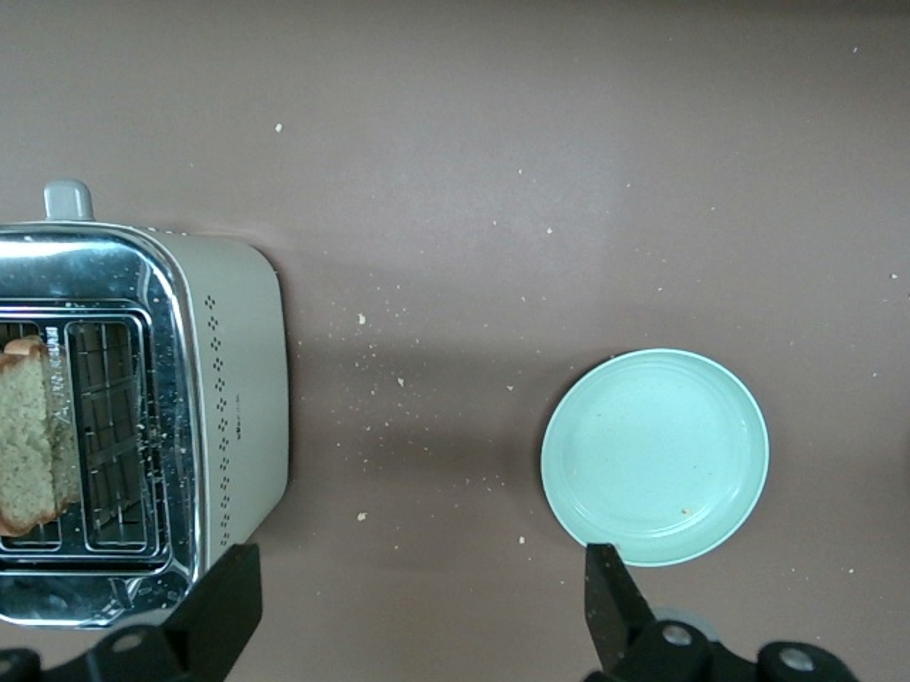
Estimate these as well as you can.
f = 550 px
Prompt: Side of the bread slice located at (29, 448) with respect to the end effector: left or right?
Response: Left.

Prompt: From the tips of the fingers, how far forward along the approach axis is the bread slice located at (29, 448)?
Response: 13.9 cm.

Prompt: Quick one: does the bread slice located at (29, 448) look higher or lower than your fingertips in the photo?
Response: Higher.

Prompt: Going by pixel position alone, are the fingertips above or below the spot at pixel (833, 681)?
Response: Above.

